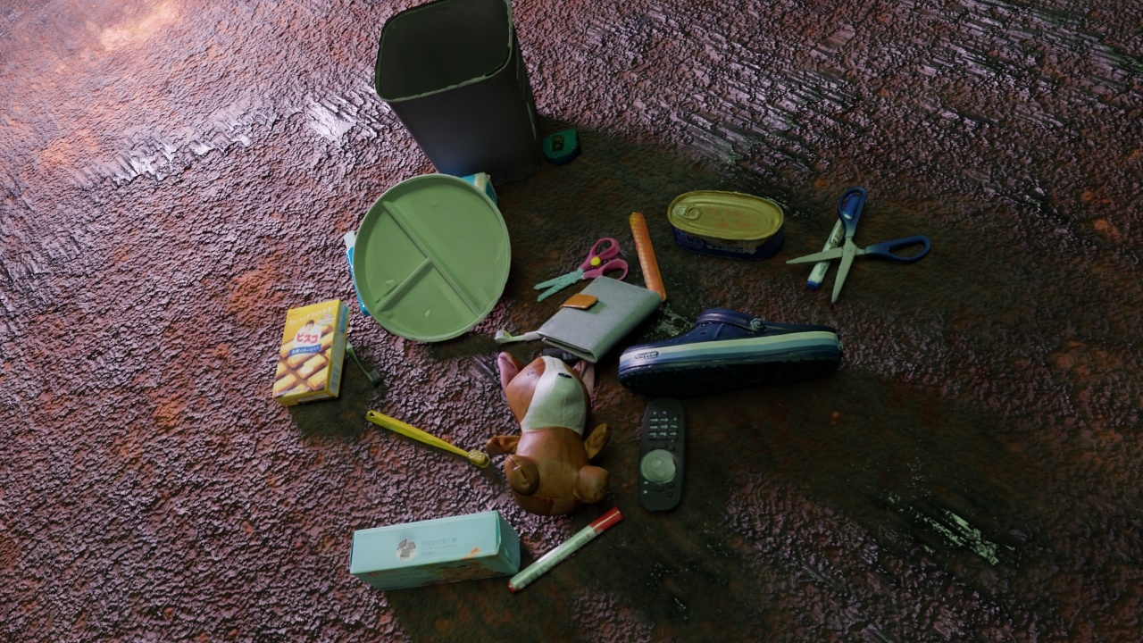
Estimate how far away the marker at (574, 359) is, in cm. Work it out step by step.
Edges: (539, 353), (619, 360)
Physical span across the line of sight ≈ 9.9 cm
Apparent span = √((619 − 539)² + (360 − 353)²) = 80 px
Focal length ≈ 820 px
Distance = focal length × physical span / apparent span = 820 × 9.9 / 80 = 101.5 cm
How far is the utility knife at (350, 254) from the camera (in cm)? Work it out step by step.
Edges: (348, 231), (363, 314)
Physical span across the line of sight ≈ 12.5 cm
Apparent span = √((363 − 348)² + (314 − 231)²) = 84 px
Distance = focal length × physical span / apparent span = 820 × 12.5 / 84 = 122.0 cm
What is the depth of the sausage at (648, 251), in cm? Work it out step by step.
Edges: (637, 212), (662, 301)
Physical span across the line of sight ≈ 12.2 cm
Apparent span = √((662 − 637)² + (301 − 212)²) = 92 px
Distance = focal length × physical span / apparent span = 820 × 12.2 / 92 = 108.7 cm
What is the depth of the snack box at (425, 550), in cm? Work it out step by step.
Edges: (350, 562), (519, 541)
Physical span across the line of sight ≈ 18.8 cm
Apparent span = √((519 − 350)² + (562 − 541)²) = 170 px
Distance = focal length × physical span / apparent span = 820 × 18.8 / 170 = 90.7 cm
